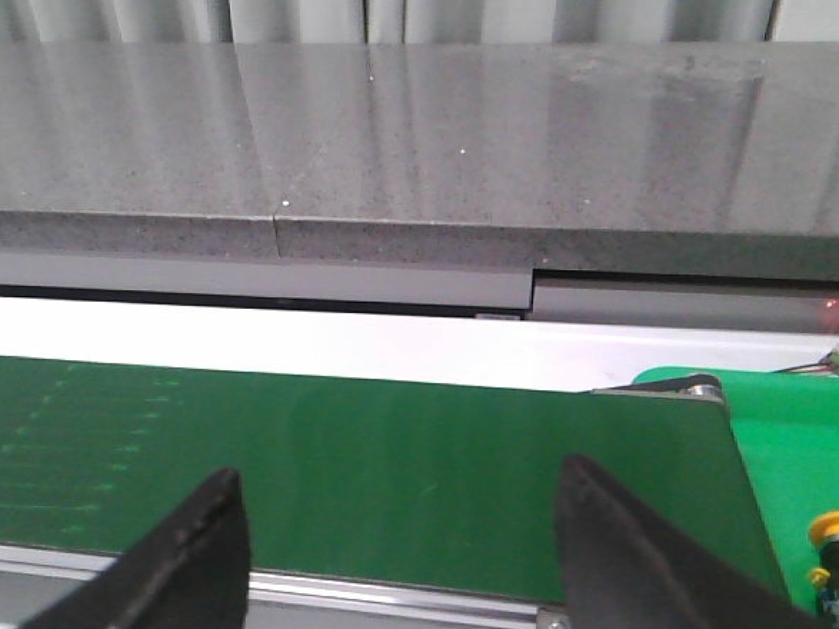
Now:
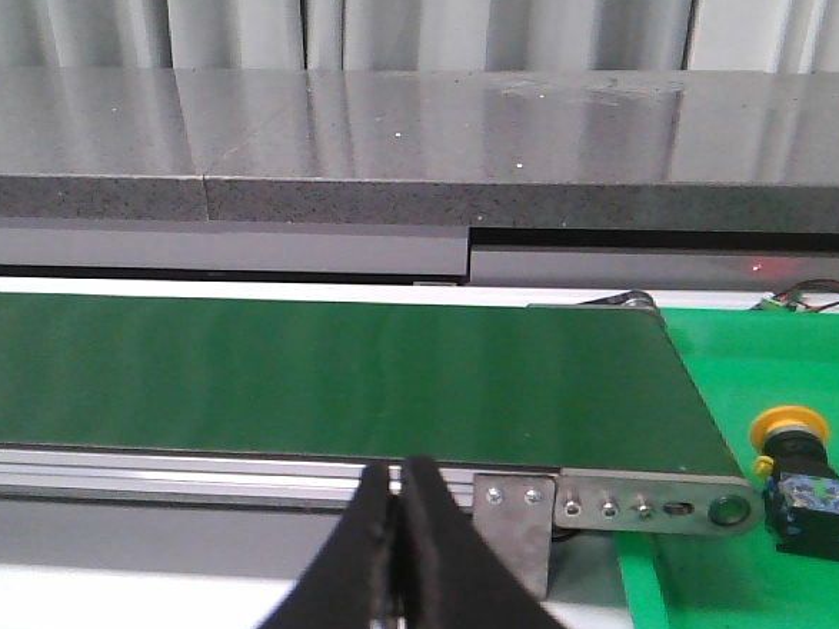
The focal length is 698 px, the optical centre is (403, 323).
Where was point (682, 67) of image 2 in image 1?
[766, 36]
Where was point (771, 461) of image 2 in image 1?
[826, 573]
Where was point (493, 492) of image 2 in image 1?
[555, 626]
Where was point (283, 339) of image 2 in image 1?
[357, 429]
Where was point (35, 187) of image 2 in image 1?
[115, 225]
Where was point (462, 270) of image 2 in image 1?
[525, 304]
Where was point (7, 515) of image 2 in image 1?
hidden
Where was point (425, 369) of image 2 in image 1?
[492, 475]
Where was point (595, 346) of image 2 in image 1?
[659, 450]
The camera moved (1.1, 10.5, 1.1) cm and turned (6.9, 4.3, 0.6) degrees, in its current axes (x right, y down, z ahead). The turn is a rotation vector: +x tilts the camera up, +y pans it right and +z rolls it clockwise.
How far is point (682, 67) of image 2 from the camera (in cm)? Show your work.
Match in image 1: (766, 36)
Lens distortion: small
With the camera's turn undone = (766, 36) rotated by (-6.9, -4.3, -0.6) degrees = (687, 135)
Parallax in y = 135 - 67 = 68 px
Pixels from centre = 135 - 323 = -188 px
Depth = (focal length * move down - pixels from centre * move ahead) / parallax = (698 * 10.5 - (-188) * 1.1) / 68 = (7329 - (-206.8)) / 68 = 7535.8 / 68 = 110.8 cm
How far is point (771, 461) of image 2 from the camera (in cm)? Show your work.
Match in image 1: (826, 573)
Lens distortion: small
With the camera's turn undone = (826, 573) rotated by (-6.9, -4.3, -0.6) degrees = (779, 655)
Parallax in y = 655 - 461 = 194 px
Pixels from centre = 655 - 323 = 332 px
Depth = (focal length * move down - pixels from centre * move ahead) / parallax = (698 * 10.5 - 332 * 1.1) / 194 = (7329 - 365.2) / 194 = 6963.8 / 194 = 35.9 cm
